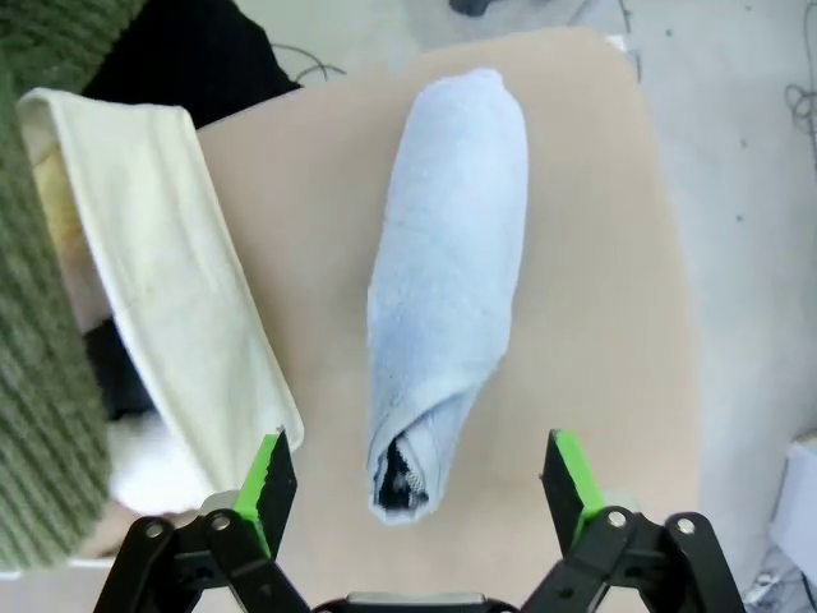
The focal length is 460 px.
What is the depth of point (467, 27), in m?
1.096
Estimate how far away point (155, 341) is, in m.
0.203
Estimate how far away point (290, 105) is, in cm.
29.4
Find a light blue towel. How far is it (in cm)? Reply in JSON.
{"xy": [449, 254], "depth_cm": 18.4}
